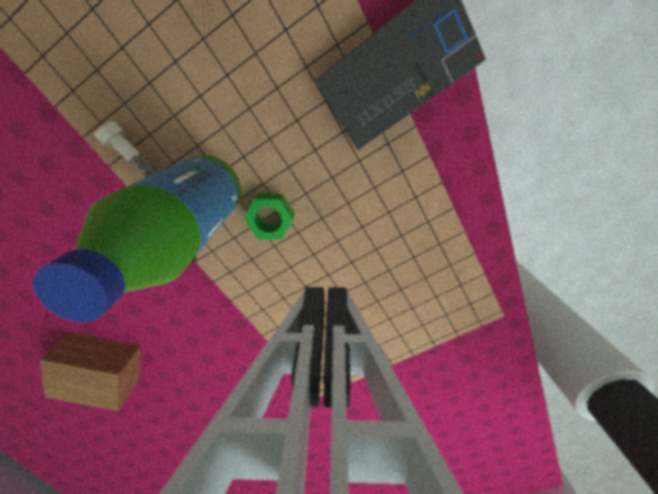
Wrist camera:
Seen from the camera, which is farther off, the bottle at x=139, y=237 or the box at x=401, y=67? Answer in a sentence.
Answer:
The box sits farther back.
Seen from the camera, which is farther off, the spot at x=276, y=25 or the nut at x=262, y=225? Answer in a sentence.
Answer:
The nut at x=262, y=225 sits farther back.
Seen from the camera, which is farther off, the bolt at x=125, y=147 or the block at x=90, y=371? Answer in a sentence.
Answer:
The block sits farther back.
